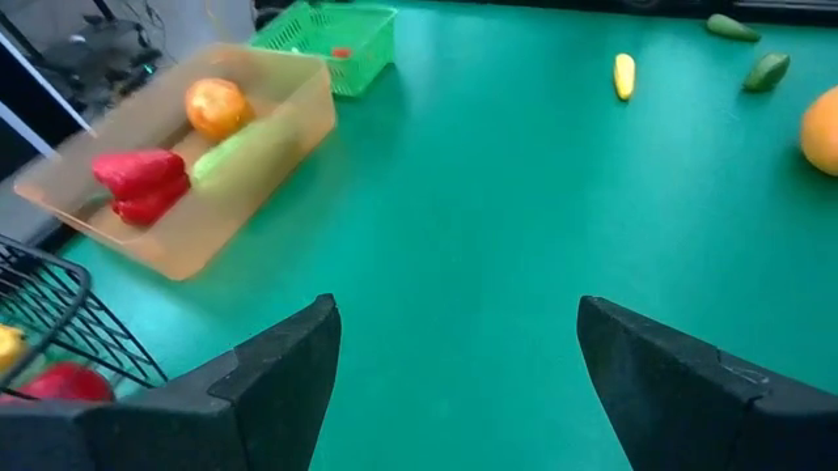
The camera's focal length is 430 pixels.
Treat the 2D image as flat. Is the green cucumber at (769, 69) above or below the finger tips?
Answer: Above.
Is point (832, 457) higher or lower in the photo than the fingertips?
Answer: Lower.
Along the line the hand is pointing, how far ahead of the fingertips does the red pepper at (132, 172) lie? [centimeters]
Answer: About 26.9 centimetres.
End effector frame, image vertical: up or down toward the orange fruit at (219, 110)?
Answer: Up.
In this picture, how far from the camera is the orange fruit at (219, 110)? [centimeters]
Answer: About 42.8 centimetres.
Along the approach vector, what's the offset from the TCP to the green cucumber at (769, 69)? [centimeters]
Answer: About 31.5 centimetres.
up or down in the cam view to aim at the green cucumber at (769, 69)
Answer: Up.
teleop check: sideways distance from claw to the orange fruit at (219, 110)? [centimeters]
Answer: 21.8 centimetres to the left.
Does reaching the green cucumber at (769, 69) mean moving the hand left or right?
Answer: Right.
